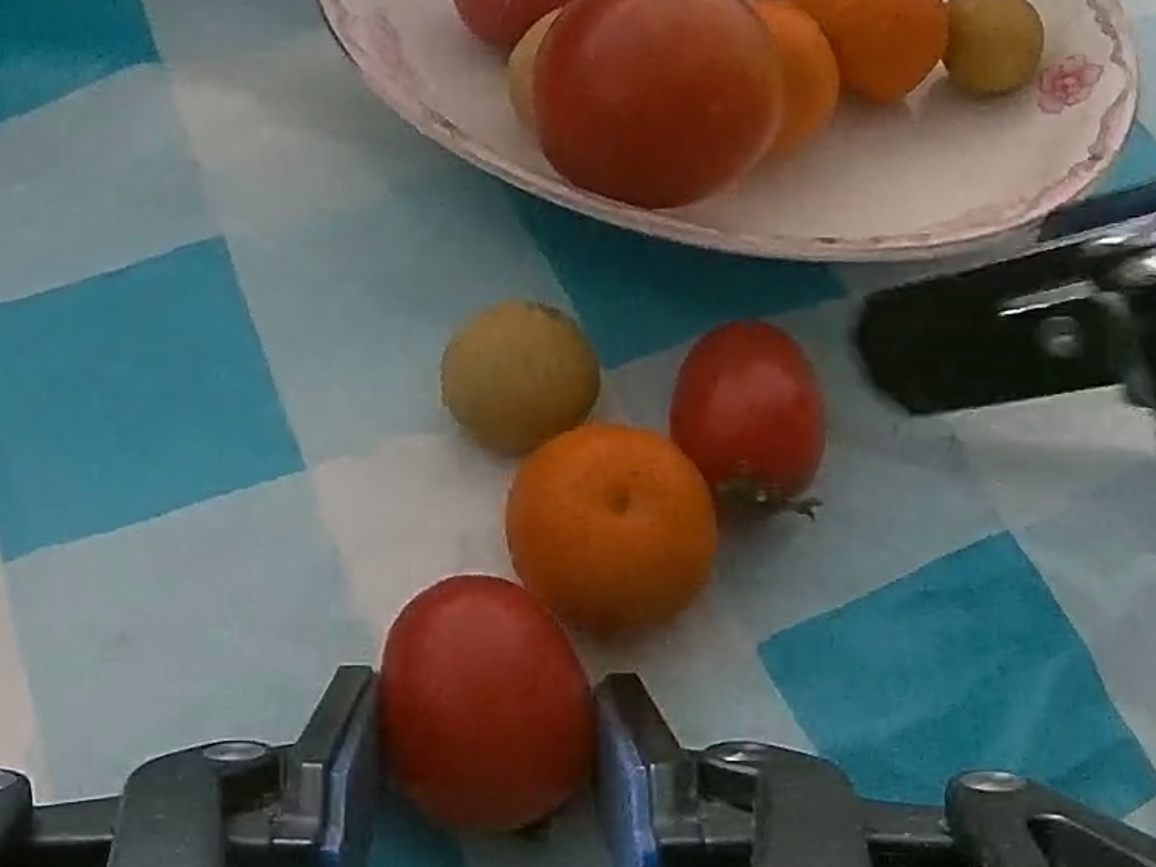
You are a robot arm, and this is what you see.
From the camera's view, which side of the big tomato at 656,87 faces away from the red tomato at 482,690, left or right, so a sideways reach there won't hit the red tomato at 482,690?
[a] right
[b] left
a

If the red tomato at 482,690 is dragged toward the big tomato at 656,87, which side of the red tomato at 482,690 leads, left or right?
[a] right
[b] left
a

